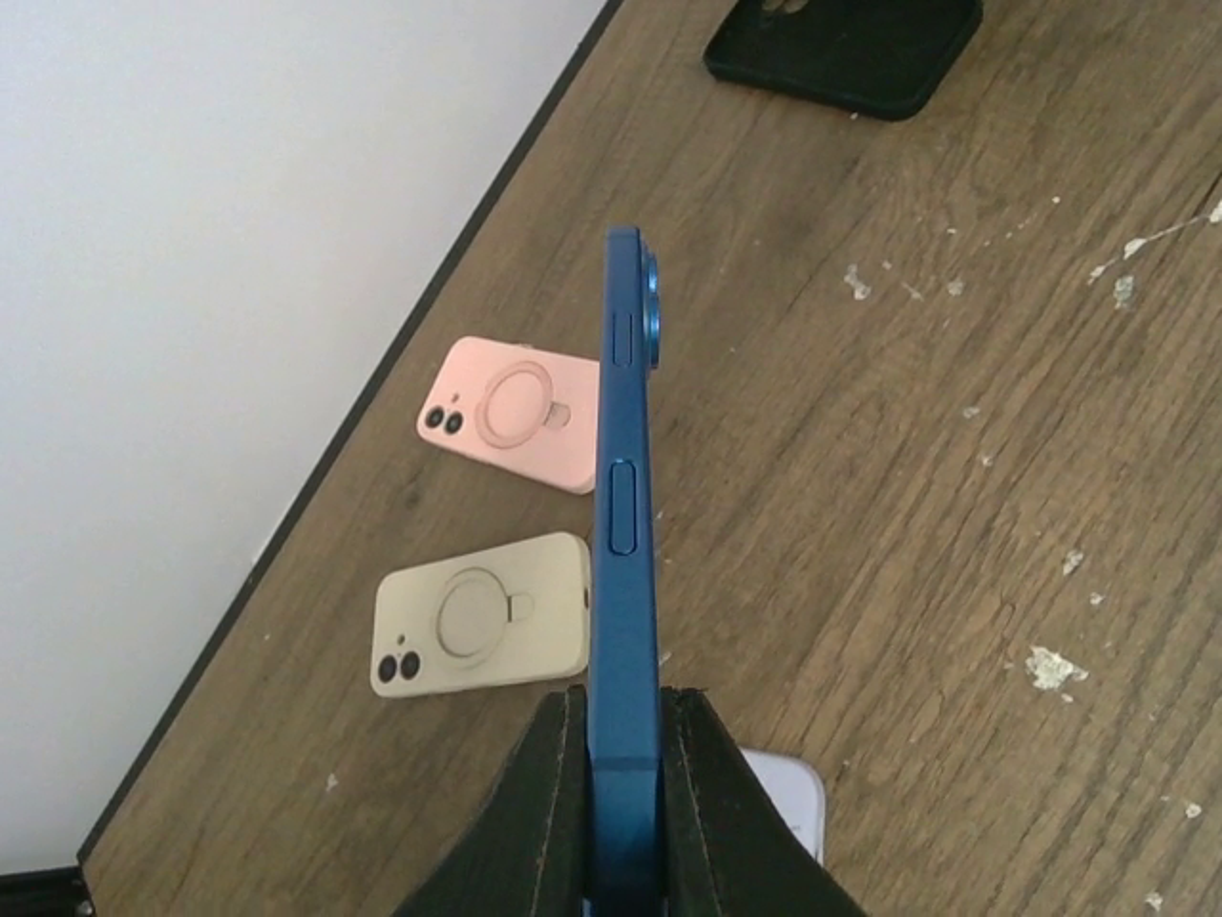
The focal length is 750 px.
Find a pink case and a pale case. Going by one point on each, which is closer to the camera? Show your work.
Pink case: pixel (512, 411), depth ≈ 45.5 cm
Pale case: pixel (787, 793), depth ≈ 30.8 cm
Comparison: 30.8 < 45.5
Closer: pale case
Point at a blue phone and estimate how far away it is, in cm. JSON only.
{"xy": [627, 574], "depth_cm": 9.1}
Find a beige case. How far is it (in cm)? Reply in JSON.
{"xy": [482, 616], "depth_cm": 41.8}
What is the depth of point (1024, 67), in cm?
36.5
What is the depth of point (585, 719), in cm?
8.6
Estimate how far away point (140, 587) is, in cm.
52.9
